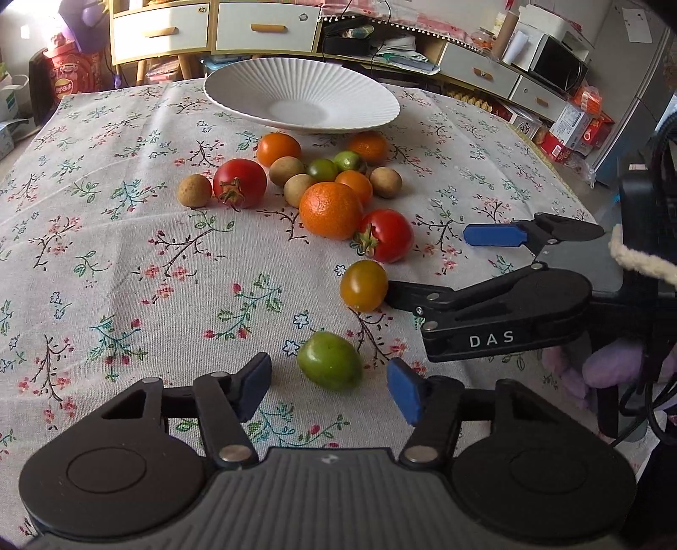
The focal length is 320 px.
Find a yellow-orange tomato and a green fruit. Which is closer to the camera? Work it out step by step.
Yellow-orange tomato: pixel (364, 285), depth ≈ 17.8 cm
Green fruit: pixel (330, 360), depth ≈ 14.6 cm
Comparison: 14.6 < 17.8
Answer: green fruit
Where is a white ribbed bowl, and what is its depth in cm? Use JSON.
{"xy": [237, 90], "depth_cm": 28.7}
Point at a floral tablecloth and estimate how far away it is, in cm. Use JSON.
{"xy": [127, 253], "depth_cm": 18.1}
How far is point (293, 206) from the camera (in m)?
0.229
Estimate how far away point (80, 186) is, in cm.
20.5
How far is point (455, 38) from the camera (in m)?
0.923
